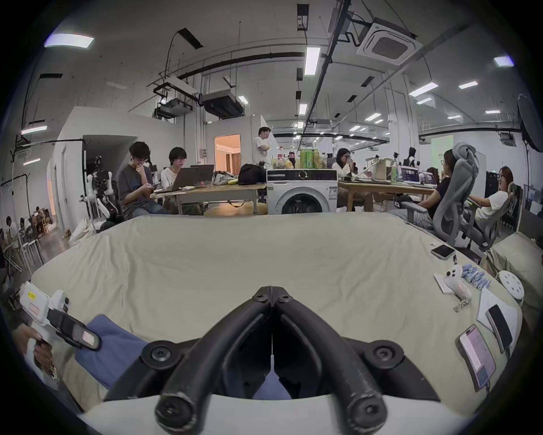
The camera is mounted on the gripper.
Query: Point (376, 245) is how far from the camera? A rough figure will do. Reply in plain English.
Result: About 0.5 meters from the camera.
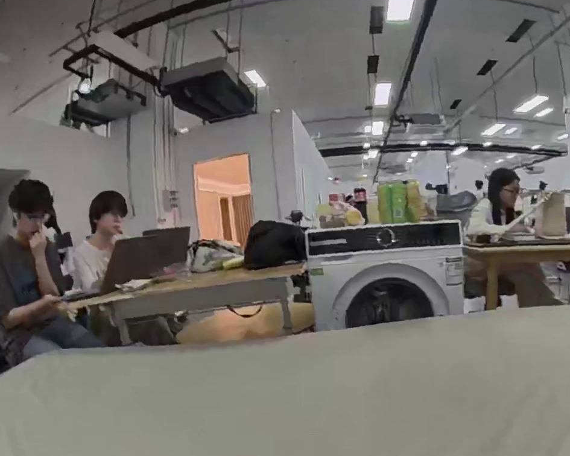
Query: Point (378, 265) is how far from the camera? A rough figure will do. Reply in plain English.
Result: About 1.2 meters from the camera.
